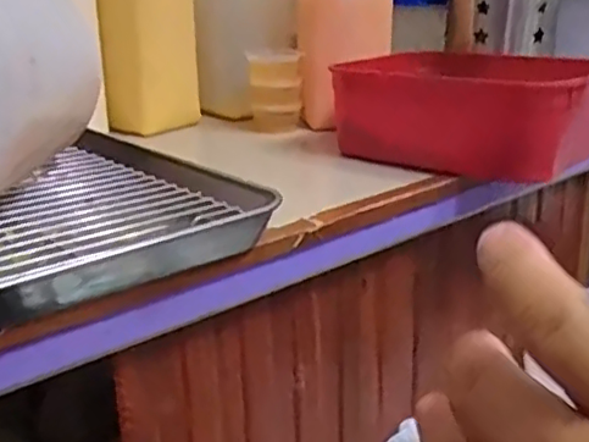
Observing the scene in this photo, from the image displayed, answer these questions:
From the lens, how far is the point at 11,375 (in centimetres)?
32.3

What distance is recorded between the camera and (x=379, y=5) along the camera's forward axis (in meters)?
0.65

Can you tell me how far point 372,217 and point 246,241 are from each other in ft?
0.36

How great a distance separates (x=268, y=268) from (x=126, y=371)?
9.7 centimetres

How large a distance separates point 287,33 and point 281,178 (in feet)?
0.60

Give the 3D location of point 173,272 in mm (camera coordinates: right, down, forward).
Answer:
(-60, 26, 361)

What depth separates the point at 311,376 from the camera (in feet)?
1.58

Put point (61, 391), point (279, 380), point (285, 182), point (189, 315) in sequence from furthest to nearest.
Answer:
point (61, 391), point (285, 182), point (279, 380), point (189, 315)

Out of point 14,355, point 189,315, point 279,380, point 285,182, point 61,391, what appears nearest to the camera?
point 14,355

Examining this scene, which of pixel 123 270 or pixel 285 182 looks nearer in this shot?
pixel 123 270

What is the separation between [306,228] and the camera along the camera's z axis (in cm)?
42.4

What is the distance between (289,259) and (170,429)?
11.9cm

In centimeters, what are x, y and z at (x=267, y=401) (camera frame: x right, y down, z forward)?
(-1.7, 11.5, 46.3)

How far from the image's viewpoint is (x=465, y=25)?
66.1 cm

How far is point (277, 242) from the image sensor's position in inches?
16.05

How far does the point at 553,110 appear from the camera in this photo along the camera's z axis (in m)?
0.48

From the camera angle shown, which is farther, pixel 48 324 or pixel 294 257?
pixel 294 257

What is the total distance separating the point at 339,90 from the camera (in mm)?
573

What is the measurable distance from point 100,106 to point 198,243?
0.32 metres

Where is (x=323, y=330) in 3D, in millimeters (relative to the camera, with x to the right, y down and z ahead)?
(19, 73, 481)

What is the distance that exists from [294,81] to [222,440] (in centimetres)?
34.7

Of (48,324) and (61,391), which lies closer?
(48,324)

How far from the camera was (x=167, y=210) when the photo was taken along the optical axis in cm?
42.7
